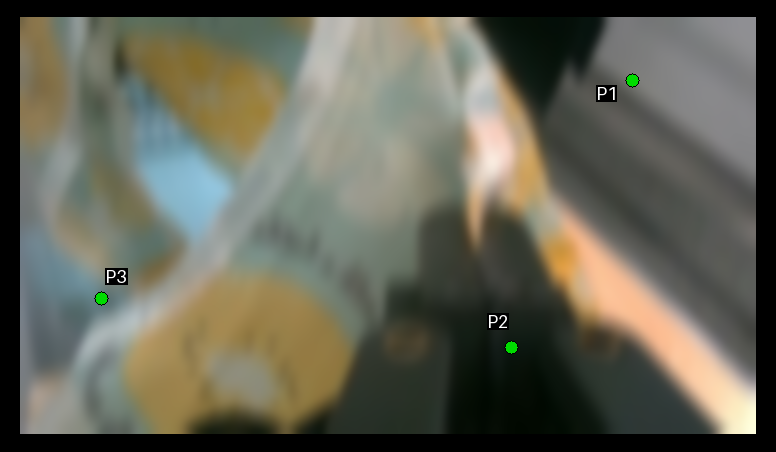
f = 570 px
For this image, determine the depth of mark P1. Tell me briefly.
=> From the viewpoint of this photo, mark P1 is 1.76 meters away.
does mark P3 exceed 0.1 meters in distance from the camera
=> Yes.
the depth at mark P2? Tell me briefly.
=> In this image, the depth of mark P2 is roughly 0.08 meters.
